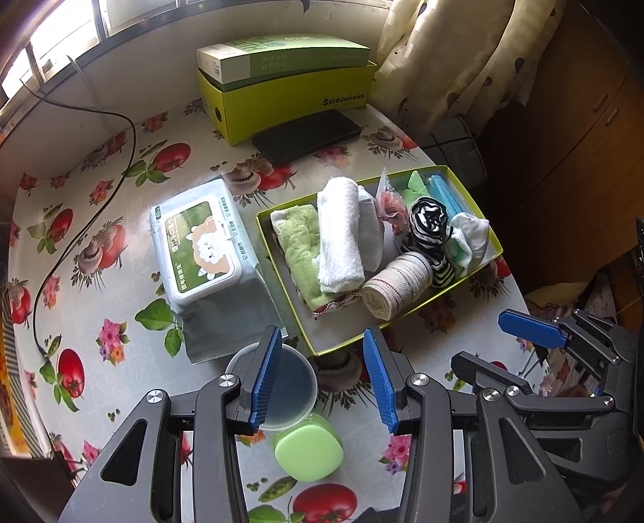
(1) Quick check: how far is the wipes pack at [201, 245] from the green towel at [298, 245]? Answer in centimeters.
Solution: 8.8 centimetres
(2) Out of the wipes pack at [201, 245] and the green towel at [298, 245], which is closer in?
Solution: The wipes pack
(3) Which is closest to the camera between the spot at [185, 309] and the spot at [492, 309]?
Solution: The spot at [185, 309]
(4) Let me know the depth of the spot at [222, 120]. Answer in centimeters.
Solution: 28.9 centimetres
(5) Which one's further back, the spot at [517, 287] or the spot at [287, 329]?
Solution: The spot at [517, 287]
(6) Could you tell me how far apart the spot at [492, 309] and the spot at [207, 150] really are? Answer in centimeters.
Solution: 47.4 centimetres
(7) The spot at [207, 150] is how far from the camera? Answer in centimeters.
Solution: 32.0 centimetres
